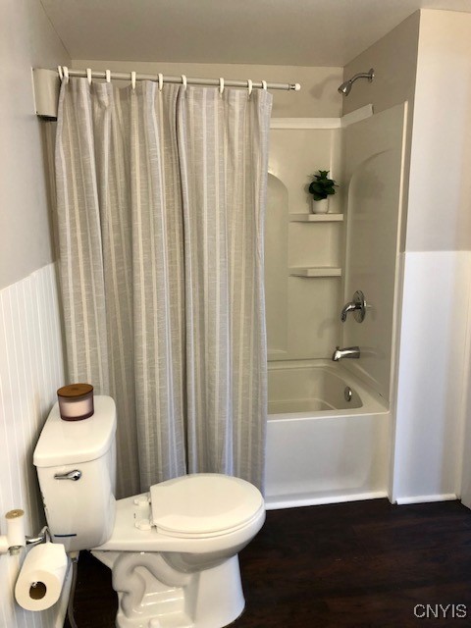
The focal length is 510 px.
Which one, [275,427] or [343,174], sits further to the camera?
[343,174]

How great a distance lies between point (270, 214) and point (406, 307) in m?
1.14

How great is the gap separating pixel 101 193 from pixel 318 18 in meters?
1.19

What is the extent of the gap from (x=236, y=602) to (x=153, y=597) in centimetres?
31

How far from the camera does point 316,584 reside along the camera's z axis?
1.99 metres

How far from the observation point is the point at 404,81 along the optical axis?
7.48ft

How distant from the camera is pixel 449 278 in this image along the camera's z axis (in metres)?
2.38

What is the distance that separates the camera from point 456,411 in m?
2.50

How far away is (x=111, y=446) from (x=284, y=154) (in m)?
2.07

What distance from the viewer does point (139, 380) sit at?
82.4 inches

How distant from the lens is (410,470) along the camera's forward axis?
8.23ft

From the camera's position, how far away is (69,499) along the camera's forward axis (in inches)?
61.1

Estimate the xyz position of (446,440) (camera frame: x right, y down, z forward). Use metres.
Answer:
(1.04, 0.62, 2.52)

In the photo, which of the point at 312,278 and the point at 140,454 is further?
the point at 312,278

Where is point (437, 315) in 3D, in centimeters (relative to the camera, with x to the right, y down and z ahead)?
(95, 1, 241)

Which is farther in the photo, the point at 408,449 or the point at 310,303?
the point at 310,303

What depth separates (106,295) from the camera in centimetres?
209

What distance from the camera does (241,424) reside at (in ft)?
7.64

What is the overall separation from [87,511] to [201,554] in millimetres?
403

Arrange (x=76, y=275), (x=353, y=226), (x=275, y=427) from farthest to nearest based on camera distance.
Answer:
1. (x=353, y=226)
2. (x=275, y=427)
3. (x=76, y=275)

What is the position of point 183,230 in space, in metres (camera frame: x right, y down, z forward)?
(-0.22, -0.35, 2.10)

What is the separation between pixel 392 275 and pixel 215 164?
3.34 feet

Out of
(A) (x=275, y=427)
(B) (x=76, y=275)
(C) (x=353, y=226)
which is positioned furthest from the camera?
(C) (x=353, y=226)
